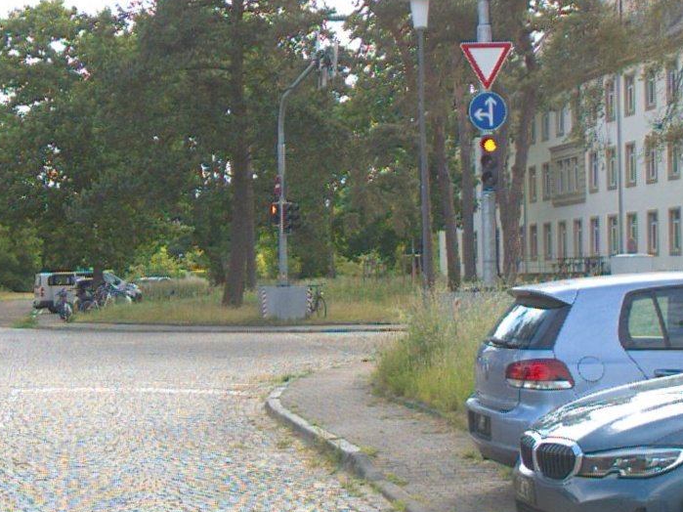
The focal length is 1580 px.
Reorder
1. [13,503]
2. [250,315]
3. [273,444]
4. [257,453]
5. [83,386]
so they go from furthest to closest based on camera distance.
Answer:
1. [250,315]
2. [83,386]
3. [273,444]
4. [257,453]
5. [13,503]

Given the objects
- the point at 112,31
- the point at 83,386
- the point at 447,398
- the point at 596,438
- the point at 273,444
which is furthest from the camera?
the point at 112,31

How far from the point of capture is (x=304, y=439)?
1553 centimetres

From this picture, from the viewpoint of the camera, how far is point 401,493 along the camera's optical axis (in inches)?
451

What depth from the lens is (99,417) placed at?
57.0 feet

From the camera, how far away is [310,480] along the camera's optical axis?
1246 centimetres

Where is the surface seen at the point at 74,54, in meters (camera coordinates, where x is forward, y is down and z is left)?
(70.55, -8.69, 12.03)

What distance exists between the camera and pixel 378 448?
13.2 meters

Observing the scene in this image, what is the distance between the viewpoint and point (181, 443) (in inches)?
581

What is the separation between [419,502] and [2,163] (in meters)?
57.1

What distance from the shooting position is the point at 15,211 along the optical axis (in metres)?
64.5

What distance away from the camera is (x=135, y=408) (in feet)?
61.9

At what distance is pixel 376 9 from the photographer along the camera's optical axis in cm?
4666

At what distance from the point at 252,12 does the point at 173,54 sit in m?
3.38

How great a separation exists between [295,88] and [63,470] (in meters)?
35.2

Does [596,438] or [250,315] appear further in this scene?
[250,315]

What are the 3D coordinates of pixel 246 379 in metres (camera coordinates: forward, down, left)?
(24.35, 1.81, 1.45)

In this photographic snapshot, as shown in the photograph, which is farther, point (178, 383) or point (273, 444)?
point (178, 383)

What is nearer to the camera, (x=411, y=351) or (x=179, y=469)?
(x=179, y=469)

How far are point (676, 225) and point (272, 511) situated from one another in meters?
71.2

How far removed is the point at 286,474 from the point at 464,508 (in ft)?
7.45

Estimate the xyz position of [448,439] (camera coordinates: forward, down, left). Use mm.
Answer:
(13958, 1525, -928)

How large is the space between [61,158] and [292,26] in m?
23.2
